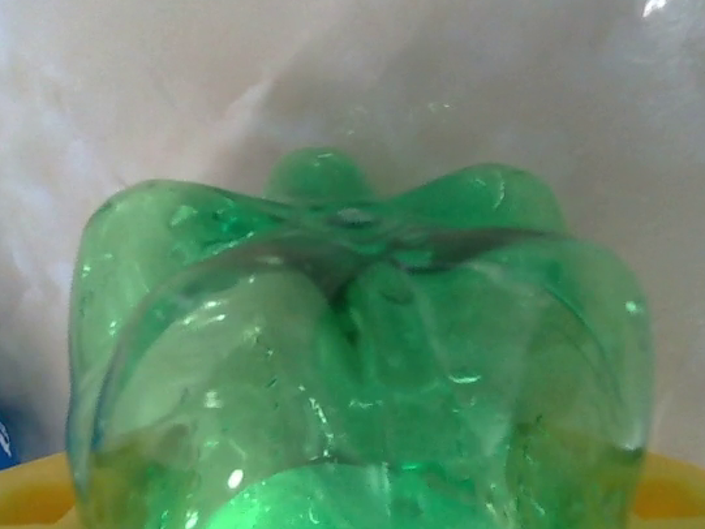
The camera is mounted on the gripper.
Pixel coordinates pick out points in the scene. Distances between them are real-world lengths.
How far does pixel (x=622, y=167) sit from pixel (x=50, y=136)?
=> 4.1 inches
Give me the depth of pixel (x=373, y=184).
=> 3.4 inches
Estimate depth: pixel (x=3, y=90).
=> 3.9 inches
Next: pixel (x=536, y=14) or pixel (x=50, y=136), which is closer to the camera?
=> pixel (x=536, y=14)
distance camera pixel (x=431, y=26)
=> 2.9 inches
